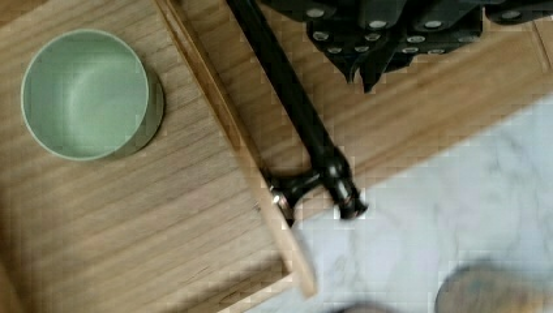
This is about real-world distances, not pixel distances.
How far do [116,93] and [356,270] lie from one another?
11.23 inches

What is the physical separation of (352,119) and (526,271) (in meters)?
0.219

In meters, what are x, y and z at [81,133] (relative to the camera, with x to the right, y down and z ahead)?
(-0.188, -0.017, 0.377)

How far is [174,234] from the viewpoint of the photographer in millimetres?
374

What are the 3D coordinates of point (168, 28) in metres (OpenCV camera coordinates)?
(-0.086, -0.094, 0.304)

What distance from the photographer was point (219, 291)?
366mm

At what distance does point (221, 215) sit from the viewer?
1.226 ft

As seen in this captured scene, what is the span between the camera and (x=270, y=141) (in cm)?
38.6

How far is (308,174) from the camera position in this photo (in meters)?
0.317

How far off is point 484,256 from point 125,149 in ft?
1.131

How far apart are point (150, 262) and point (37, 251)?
10.9 cm

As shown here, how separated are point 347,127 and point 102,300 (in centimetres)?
28.0

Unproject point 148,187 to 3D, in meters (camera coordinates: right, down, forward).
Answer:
(-0.126, 0.033, 0.378)

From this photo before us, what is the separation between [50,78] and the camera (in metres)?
0.355

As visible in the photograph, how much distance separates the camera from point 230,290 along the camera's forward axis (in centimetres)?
34.9

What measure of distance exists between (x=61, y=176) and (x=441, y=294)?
37.4cm

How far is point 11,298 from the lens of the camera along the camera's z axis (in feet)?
1.200

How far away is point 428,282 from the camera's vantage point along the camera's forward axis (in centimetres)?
38.8
